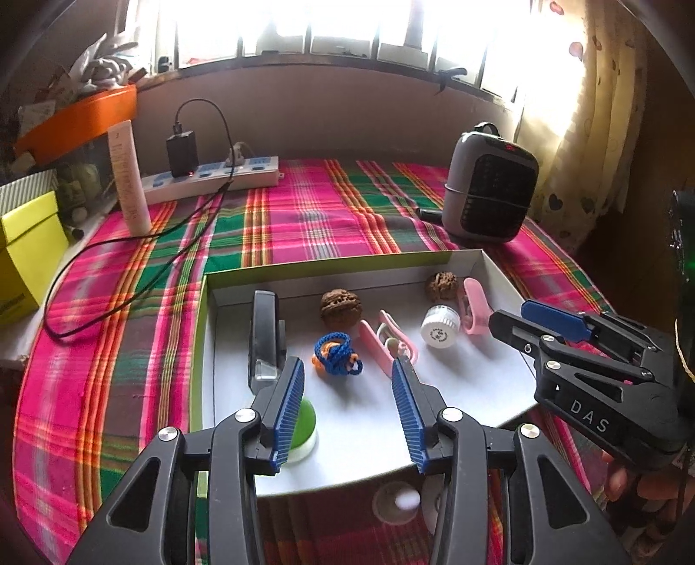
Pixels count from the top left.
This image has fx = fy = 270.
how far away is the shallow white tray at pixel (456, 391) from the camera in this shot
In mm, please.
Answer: 166 millimetres
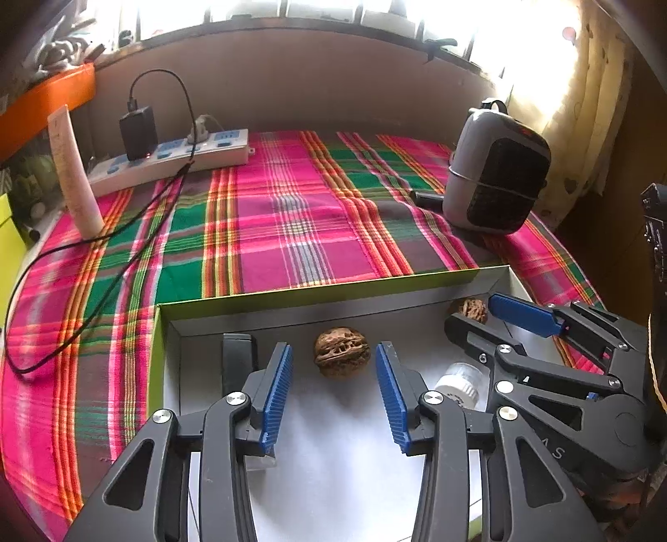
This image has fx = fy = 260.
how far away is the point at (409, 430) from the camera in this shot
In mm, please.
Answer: 68 millimetres
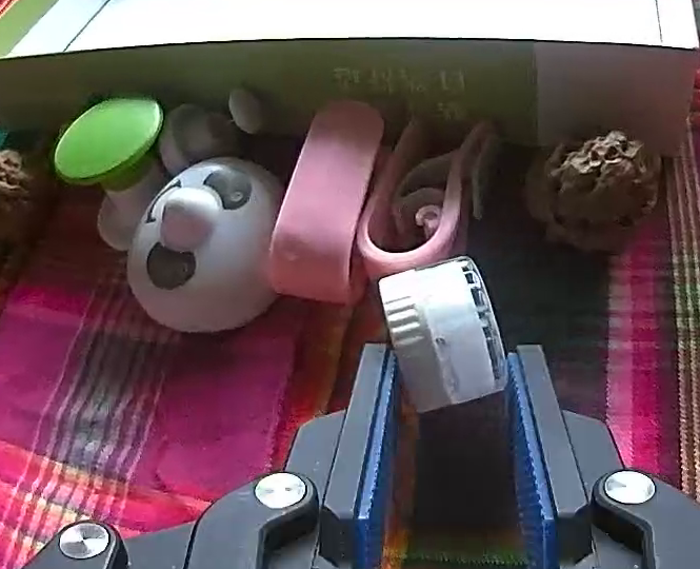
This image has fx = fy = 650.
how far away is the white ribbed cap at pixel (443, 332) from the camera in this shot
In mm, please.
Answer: 113 millimetres
